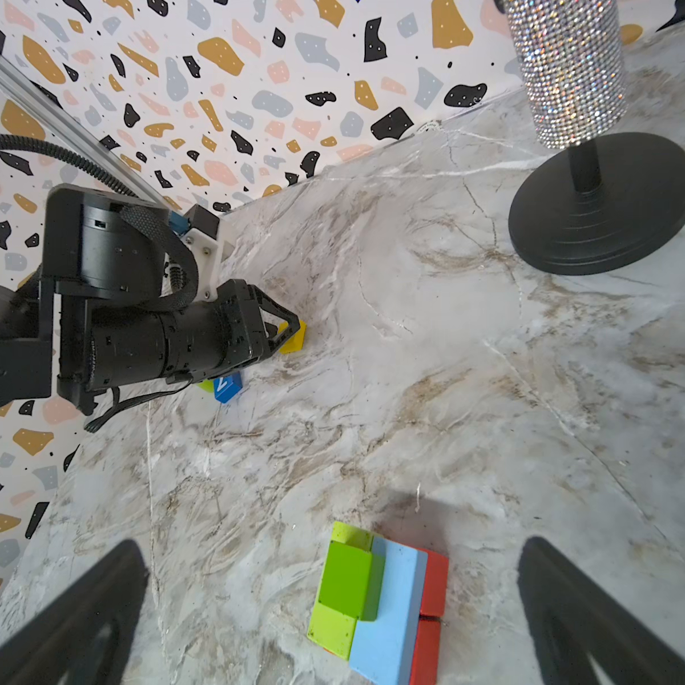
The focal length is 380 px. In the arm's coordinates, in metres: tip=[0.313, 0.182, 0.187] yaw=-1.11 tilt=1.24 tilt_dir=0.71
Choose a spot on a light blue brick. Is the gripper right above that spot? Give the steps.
Light blue brick: at (391, 617)
Spot straight below the gripper: (517, 623)
Offset right in the image ≈ -0.051 m
Offset up in the image ≈ 0.002 m
Image right, in the arm's axes = (cos(yaw), sin(yaw)) = (cos(-1.11), sin(-1.11)) = (0.445, -0.896)
Image up, in the arm's axes = (-sin(yaw), cos(yaw)) = (0.896, 0.445)
Move = offset right * image right + offset up * image up = -0.051 * (0.445, -0.896) + 0.002 * (0.896, 0.445) = (-0.021, 0.047) m
Target = tip + move = (0.313, 0.182) + (-0.021, 0.047) = (0.292, 0.229) m
Distance to move = sqrt((-0.021)^2 + 0.047^2) = 0.051 m
Lined up (within 0.02 m)? 0.051 >= 0.02, so no
